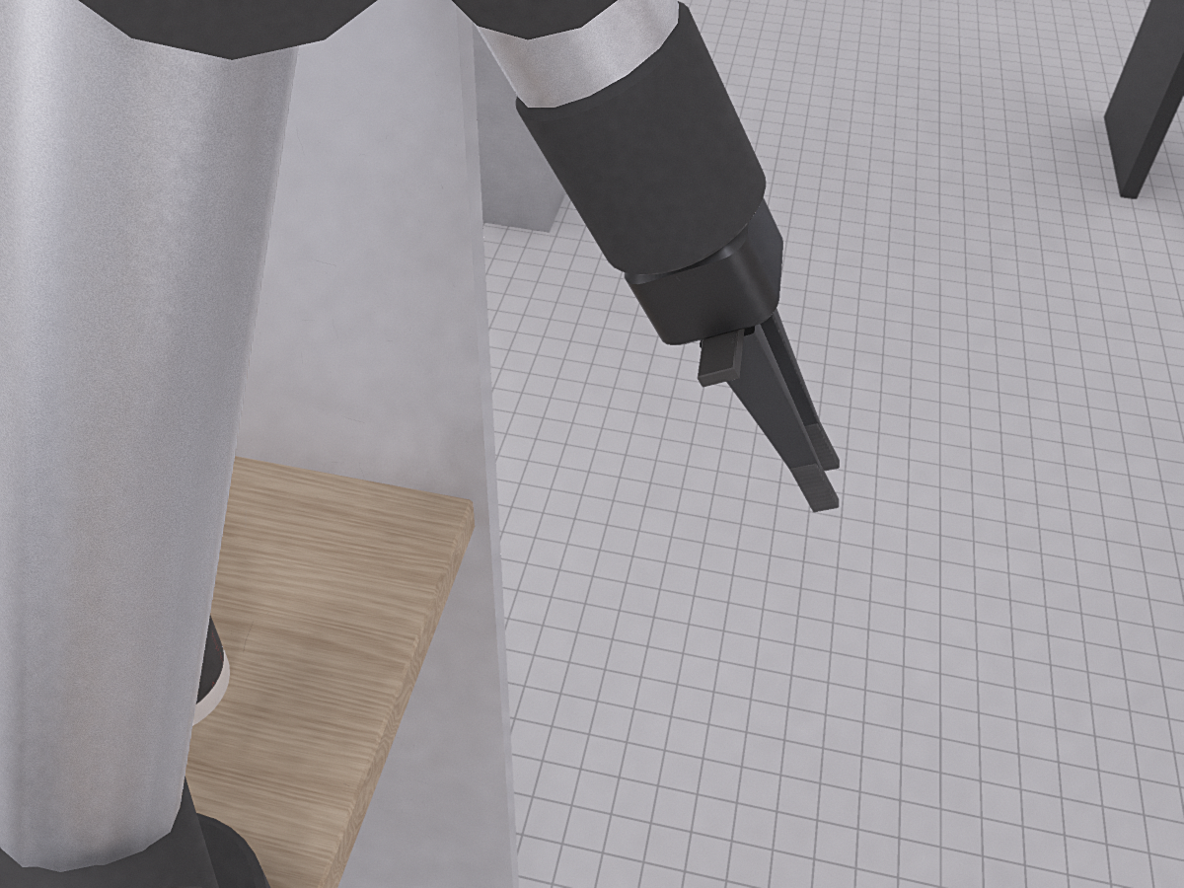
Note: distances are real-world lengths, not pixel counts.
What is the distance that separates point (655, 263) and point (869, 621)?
129.0 cm

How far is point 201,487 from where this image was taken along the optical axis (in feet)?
0.953

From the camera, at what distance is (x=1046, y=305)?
6.860 ft

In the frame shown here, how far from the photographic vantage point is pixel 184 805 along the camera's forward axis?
0.419 m

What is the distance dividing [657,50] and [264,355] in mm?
365

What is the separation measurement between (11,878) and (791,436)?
0.335 meters

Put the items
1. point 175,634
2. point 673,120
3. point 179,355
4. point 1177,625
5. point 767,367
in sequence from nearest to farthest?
1. point 179,355
2. point 175,634
3. point 673,120
4. point 767,367
5. point 1177,625

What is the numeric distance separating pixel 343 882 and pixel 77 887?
36.38 inches

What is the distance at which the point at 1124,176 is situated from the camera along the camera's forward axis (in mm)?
2342

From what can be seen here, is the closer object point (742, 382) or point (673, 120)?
point (673, 120)

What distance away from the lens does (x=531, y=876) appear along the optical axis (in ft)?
4.302

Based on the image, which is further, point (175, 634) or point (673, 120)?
point (673, 120)

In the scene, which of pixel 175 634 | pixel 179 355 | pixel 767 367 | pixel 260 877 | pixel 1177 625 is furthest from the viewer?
pixel 1177 625

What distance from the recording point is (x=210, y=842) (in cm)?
49.7

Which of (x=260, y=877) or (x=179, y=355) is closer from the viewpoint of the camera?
(x=179, y=355)

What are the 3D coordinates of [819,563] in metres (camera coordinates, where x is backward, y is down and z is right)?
(-1.648, 0.180, 0.342)

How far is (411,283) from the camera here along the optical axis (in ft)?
1.870

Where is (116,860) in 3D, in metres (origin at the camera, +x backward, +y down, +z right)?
(-0.378, 0.144, -0.164)

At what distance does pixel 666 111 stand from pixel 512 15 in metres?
0.061

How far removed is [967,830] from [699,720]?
35.7cm

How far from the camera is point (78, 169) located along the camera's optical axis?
22.0cm

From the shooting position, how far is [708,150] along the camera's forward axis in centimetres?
36.5

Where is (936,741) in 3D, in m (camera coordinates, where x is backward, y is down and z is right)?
(-1.449, 0.393, 0.456)
